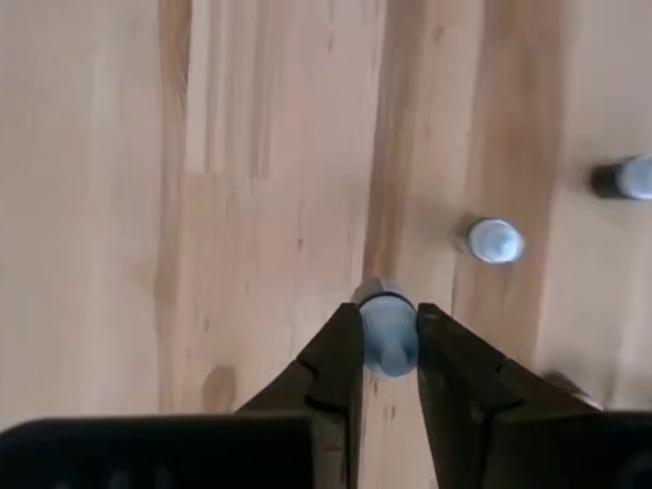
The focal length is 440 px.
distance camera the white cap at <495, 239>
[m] about 0.172 meters
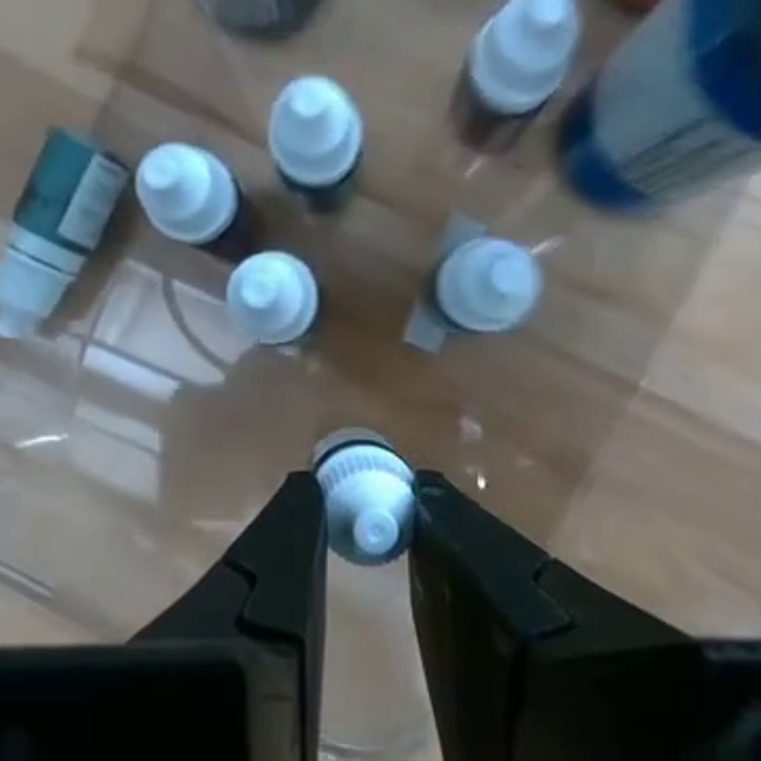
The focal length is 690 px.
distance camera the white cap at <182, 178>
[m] about 0.122 meters
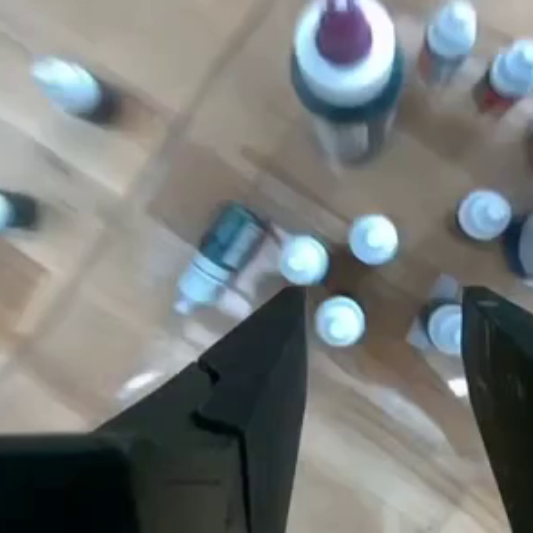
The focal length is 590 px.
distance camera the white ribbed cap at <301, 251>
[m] about 0.209 meters
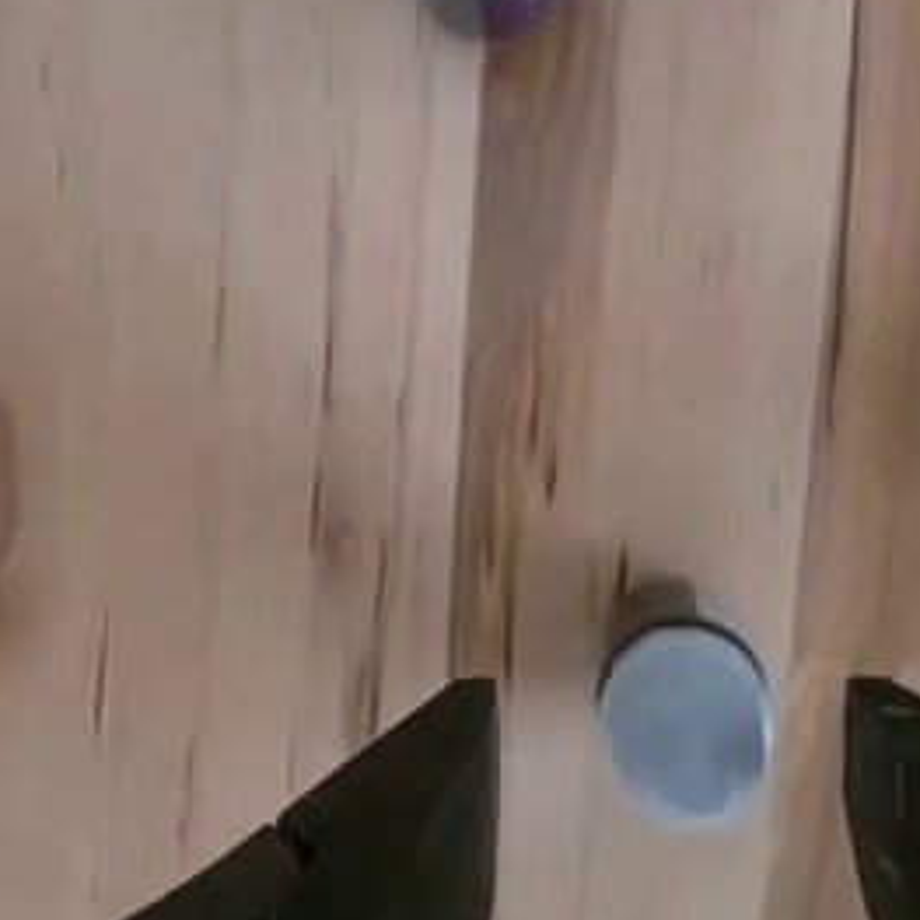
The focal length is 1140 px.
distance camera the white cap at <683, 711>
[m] about 0.118 meters
